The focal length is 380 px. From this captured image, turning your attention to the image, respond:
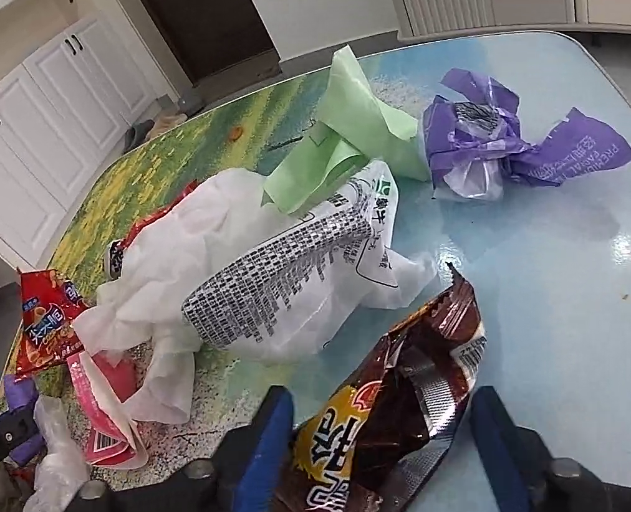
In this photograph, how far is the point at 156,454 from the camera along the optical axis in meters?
0.16

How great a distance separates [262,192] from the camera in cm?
20.4

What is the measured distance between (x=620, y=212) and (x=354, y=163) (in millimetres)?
131

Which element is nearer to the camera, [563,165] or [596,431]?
[596,431]

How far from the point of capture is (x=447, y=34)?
1.13 m

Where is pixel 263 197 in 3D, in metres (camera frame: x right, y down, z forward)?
(-0.028, -0.031, 0.203)

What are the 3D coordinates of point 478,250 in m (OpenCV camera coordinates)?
(0.069, -0.003, 0.153)

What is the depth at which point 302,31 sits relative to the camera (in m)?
1.53

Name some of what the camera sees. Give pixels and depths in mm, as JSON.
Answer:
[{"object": "brown snack bag", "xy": [388, 423], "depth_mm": 96}, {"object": "green paper", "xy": [350, 125], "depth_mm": 185}, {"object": "white printed bag", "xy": [288, 292], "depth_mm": 120}, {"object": "table", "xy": [605, 299], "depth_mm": 114}]

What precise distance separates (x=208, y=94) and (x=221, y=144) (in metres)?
2.08

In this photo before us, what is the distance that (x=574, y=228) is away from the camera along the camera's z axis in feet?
0.45

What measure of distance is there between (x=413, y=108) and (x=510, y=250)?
0.458ft

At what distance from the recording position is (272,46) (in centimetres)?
220.0

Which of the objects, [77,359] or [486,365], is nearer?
[486,365]

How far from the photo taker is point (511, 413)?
0.11m

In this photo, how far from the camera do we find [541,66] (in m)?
0.22

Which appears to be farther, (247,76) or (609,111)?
(247,76)

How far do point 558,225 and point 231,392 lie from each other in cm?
16.4
